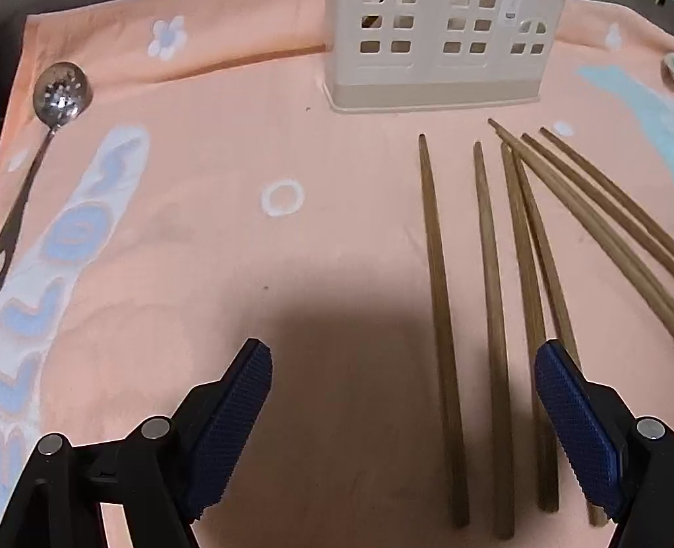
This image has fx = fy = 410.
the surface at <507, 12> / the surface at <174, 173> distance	26.4 centimeters.
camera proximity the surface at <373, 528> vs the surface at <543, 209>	The surface at <373, 528>.
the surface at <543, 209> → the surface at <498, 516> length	17.8 centimeters.
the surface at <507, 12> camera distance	23.4 centimeters.
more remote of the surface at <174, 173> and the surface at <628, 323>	The surface at <174, 173>.
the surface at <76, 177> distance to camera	25.9 centimeters.
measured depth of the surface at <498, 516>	12.4 centimeters.
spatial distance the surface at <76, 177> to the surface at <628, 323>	37.6 centimeters.
